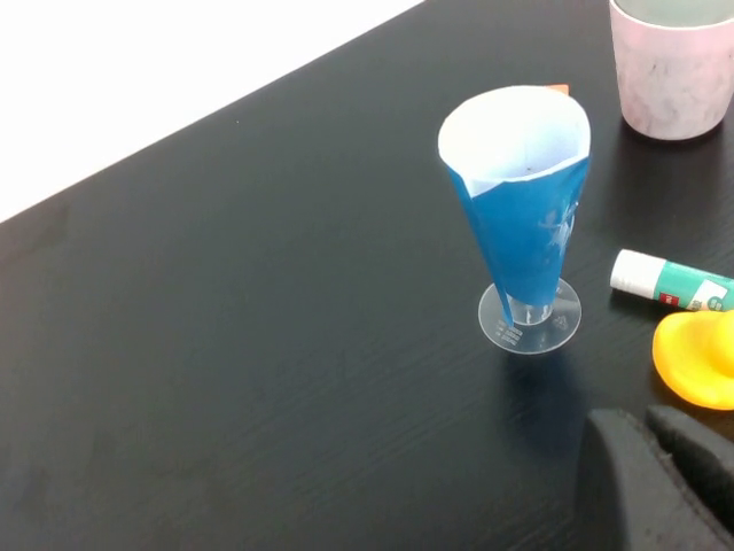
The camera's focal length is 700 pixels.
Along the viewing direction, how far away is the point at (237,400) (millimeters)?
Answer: 383 millimeters
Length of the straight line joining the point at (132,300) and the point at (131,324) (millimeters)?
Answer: 21 millimeters
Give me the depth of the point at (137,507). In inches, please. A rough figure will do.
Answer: 14 inches
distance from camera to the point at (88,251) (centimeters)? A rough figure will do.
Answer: 49 centimeters
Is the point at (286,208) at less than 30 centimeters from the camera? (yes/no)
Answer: no
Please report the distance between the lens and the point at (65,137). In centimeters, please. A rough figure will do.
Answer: 53 centimeters
